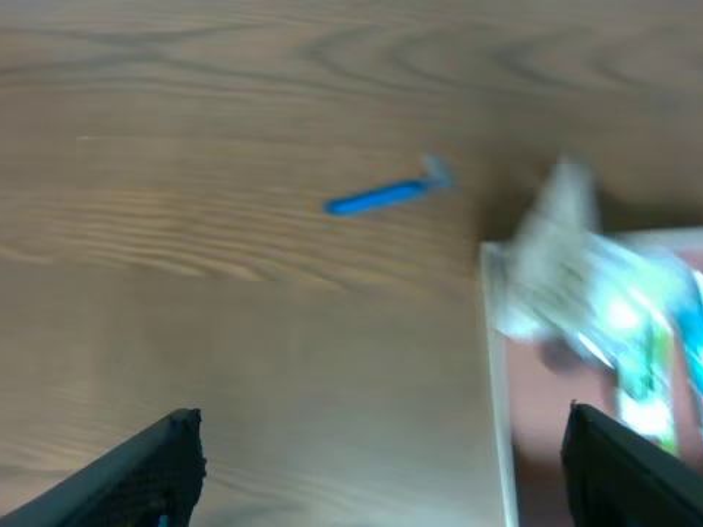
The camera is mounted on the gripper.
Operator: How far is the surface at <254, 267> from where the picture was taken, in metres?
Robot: 0.451 metres
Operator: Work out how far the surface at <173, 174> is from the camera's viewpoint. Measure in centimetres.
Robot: 49.3 centimetres
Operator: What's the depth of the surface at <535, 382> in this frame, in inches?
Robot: 15.0 inches
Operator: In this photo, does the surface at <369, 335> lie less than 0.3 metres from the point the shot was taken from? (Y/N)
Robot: N
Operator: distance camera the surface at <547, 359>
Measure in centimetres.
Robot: 38.4 centimetres
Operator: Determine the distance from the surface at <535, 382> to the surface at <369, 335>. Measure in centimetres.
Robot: 14.3 centimetres
